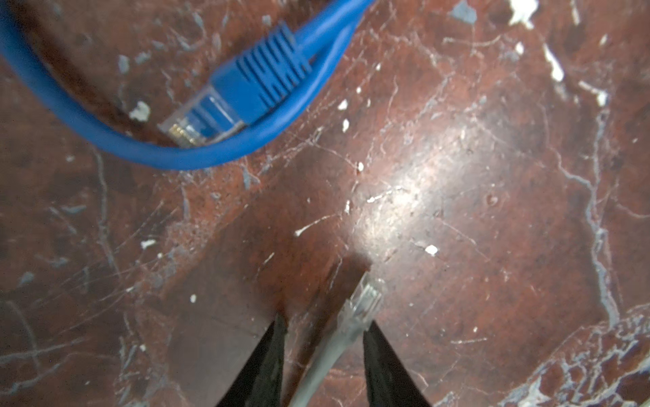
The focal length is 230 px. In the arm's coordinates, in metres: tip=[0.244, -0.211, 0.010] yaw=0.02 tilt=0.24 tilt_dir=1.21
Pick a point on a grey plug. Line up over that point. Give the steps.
Grey plug: pixel (364, 299)
Spot straight below the gripper: (320, 325)
Gap right in the picture ≈ 0.018 m
Gap up in the picture ≈ 0.013 m
Picture right, in the arm's axes = (cos(yaw), sin(yaw)) = (cos(0.02), sin(0.02)) = (1.000, 0.020)
Picture up, in the arm's axes = (-sin(yaw), cos(yaw)) = (-0.020, 1.000)
Move = gap right × picture right + gap up × picture up = 0.018 × (1.000, 0.020) + 0.013 × (-0.020, 1.000) = (0.018, 0.013) m
Goal = tip + move = (0.244, -0.211) + (0.018, 0.013) = (0.262, -0.198) m
Length of the move = √(0.018² + 0.013²) = 0.022 m
Lined up before the move (within 0.02 m)? 0.022 ≥ 0.02, so no
